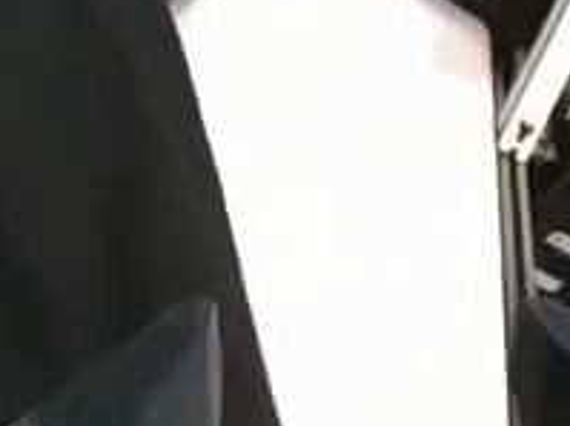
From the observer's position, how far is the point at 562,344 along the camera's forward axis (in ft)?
0.301

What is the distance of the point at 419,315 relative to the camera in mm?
405

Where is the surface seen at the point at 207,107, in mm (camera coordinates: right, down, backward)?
(-34, -46, -403)

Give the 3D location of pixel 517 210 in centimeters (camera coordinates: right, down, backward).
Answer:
(12.3, -0.2, -49.5)

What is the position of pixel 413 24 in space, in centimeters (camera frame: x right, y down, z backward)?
(7.6, -11.2, -54.9)

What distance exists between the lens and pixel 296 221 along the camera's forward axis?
39.4 cm

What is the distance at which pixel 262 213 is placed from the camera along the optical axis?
38.6cm

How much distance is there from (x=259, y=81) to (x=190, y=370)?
355 mm

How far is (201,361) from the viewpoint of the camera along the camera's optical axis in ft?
0.300

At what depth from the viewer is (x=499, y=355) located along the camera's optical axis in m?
0.419

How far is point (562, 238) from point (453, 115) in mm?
225

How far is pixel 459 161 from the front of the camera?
490 mm

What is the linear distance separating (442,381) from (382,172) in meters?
0.109

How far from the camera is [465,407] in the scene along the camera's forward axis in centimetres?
38.8

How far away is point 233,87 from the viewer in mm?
420
